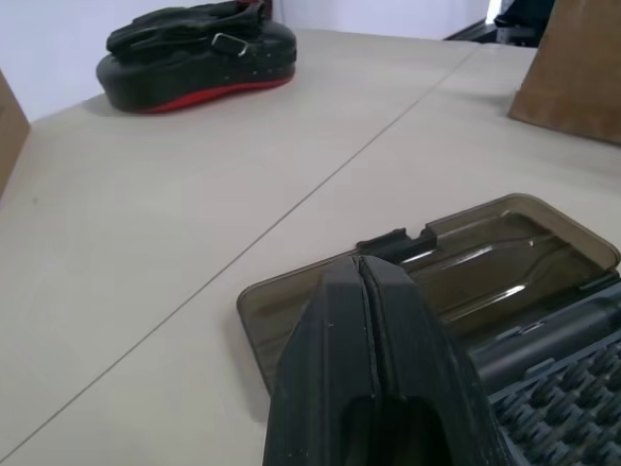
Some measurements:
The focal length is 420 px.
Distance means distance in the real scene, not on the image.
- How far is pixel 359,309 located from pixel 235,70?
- 0.46 m
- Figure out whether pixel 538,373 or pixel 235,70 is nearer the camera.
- pixel 538,373
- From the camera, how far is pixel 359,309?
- 0.07 m
